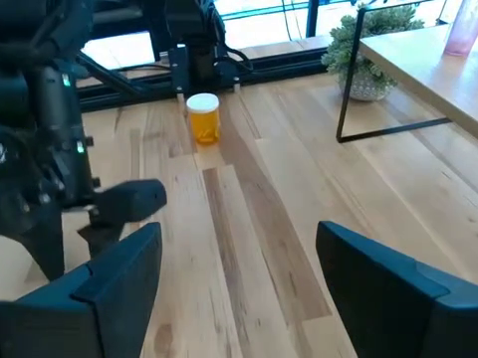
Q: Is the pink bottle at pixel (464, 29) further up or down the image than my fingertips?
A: up
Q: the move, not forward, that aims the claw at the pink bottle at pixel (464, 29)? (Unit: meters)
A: right by 0.231 meters; up by 0.083 meters
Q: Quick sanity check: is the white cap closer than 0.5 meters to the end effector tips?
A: yes
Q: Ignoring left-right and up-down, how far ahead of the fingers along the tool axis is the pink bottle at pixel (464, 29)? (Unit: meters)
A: 0.243 meters
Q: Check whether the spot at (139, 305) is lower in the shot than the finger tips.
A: yes
